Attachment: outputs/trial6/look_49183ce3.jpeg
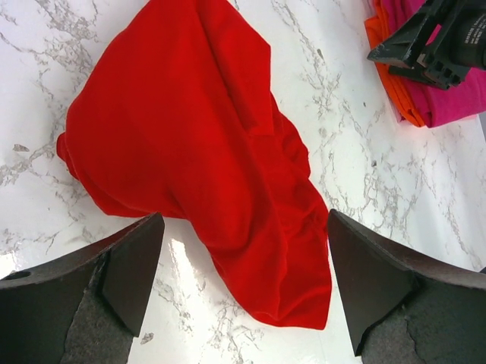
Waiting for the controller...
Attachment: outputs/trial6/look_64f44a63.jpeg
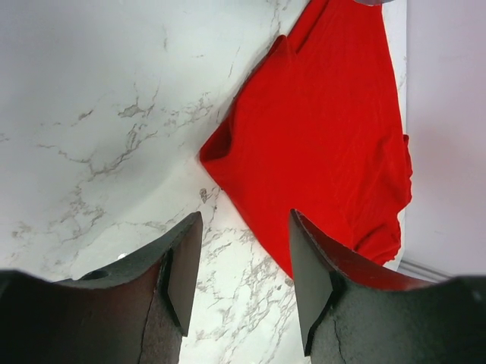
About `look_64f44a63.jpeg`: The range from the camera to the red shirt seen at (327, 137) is 31cm.
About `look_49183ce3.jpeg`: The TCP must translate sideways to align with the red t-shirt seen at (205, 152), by 3cm left.
